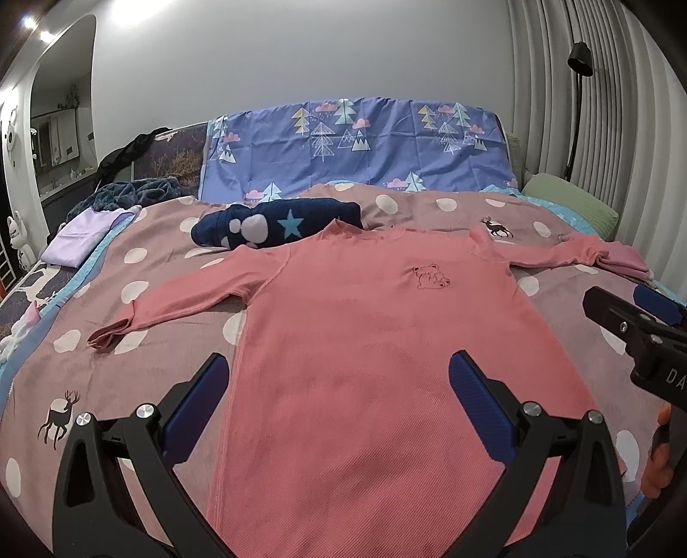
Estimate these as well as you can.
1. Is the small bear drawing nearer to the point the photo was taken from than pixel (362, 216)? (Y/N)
Y.
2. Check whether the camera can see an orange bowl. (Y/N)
N.
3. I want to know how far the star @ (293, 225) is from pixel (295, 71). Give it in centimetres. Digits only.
107.3
